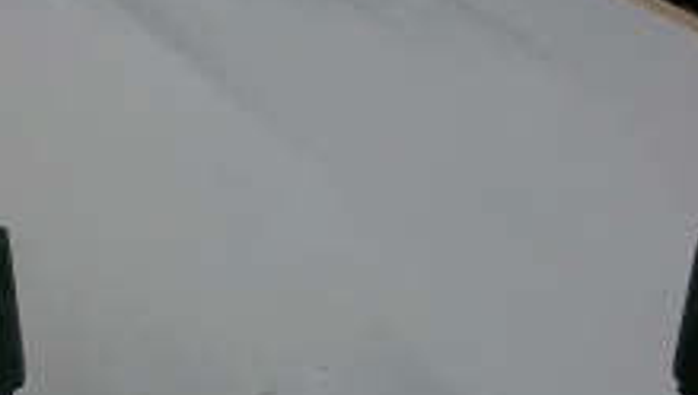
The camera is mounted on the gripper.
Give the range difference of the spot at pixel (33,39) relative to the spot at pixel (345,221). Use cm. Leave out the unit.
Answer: 3.5
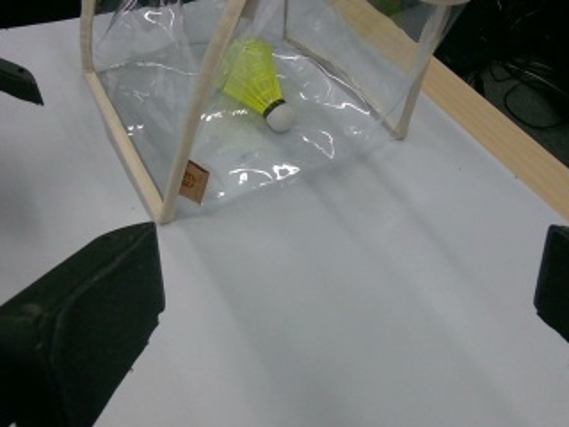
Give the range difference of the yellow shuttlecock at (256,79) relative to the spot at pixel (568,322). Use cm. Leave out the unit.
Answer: 28.3
